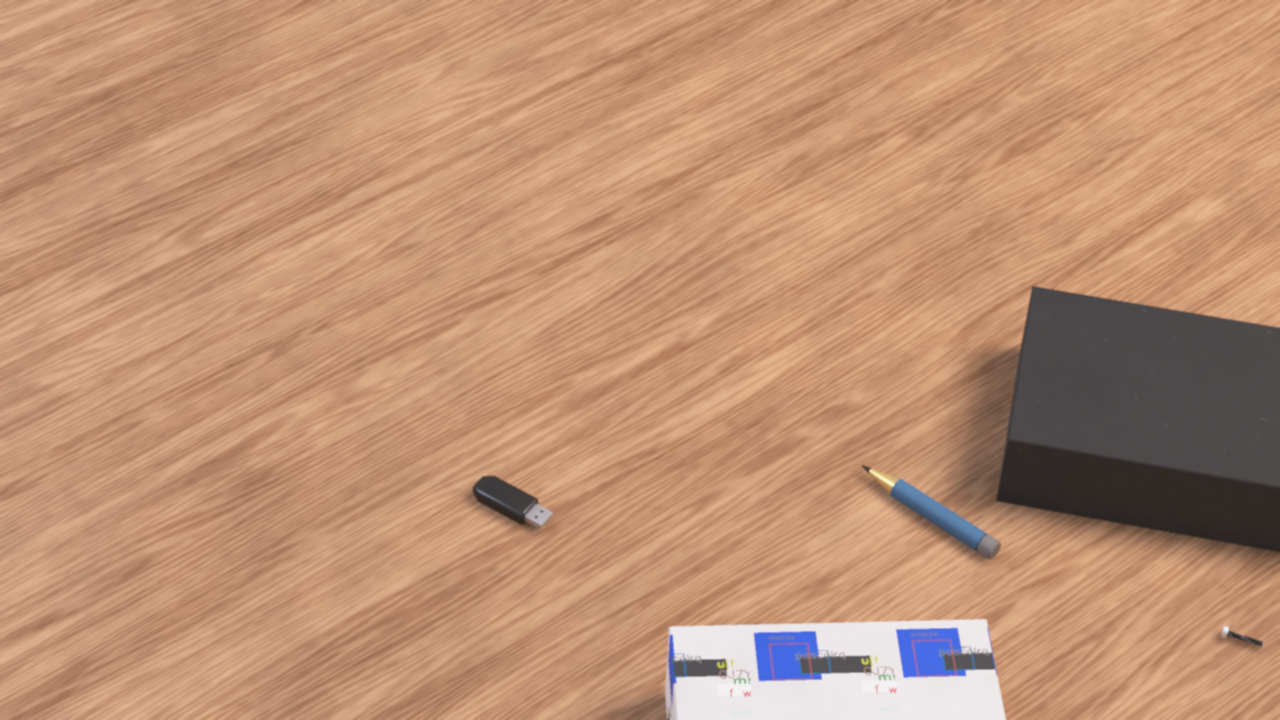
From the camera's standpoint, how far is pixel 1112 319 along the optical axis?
1510 millimetres

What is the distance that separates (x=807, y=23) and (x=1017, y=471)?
0.469 meters

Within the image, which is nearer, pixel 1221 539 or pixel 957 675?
pixel 957 675

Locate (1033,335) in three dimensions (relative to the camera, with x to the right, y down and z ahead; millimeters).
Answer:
(235, -15, 1499)

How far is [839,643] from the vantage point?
1.325 meters

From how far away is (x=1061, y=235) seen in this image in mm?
1644

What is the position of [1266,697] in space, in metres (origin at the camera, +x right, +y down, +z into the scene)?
(0.345, 0.186, 1.381)

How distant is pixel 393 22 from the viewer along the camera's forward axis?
5.850 feet

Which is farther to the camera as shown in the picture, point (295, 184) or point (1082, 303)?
point (295, 184)

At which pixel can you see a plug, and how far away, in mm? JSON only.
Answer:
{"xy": [511, 501], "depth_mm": 1453}

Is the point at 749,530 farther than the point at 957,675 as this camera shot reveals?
Yes

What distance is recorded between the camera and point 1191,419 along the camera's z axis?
57.21 inches

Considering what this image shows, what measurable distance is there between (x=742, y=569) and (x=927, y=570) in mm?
106

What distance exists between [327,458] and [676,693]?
300 millimetres

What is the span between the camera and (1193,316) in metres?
1.514

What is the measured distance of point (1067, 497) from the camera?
1.461 m

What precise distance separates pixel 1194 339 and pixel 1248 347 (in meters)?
0.032

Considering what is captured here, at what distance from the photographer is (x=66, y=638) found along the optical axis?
1385mm
